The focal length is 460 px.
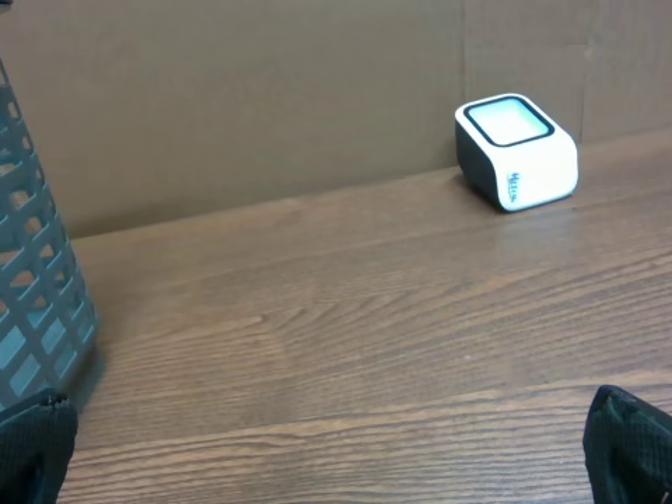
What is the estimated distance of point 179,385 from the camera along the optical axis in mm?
347

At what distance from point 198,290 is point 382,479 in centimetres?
28.0

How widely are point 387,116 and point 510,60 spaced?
0.158 meters

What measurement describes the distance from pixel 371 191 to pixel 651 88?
14.37 inches

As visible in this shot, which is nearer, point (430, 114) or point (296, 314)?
point (296, 314)

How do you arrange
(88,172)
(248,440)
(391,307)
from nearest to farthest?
(248,440) < (391,307) < (88,172)

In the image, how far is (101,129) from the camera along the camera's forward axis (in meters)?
0.588

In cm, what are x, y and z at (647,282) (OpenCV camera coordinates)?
(23.9, 2.3, 35.6)

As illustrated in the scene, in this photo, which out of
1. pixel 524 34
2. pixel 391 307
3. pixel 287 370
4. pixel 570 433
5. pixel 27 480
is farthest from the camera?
pixel 524 34

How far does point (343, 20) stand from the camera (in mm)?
527

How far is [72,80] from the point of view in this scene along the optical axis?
0.558 meters

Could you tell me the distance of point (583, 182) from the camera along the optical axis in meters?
0.510

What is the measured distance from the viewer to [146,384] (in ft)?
1.164

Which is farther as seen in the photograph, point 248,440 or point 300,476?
point 248,440

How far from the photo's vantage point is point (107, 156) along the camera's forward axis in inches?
23.91

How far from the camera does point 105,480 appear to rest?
283 millimetres

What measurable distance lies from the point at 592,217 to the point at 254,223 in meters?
0.373

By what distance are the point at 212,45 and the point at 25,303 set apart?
0.386m

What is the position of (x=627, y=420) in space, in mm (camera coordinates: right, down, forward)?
(52, 30, 83)

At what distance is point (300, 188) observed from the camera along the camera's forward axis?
63.3 centimetres

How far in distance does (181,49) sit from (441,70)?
0.317 m

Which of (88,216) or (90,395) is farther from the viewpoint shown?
(88,216)

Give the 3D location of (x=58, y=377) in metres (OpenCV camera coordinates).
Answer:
(-0.198, 0.089, 0.312)
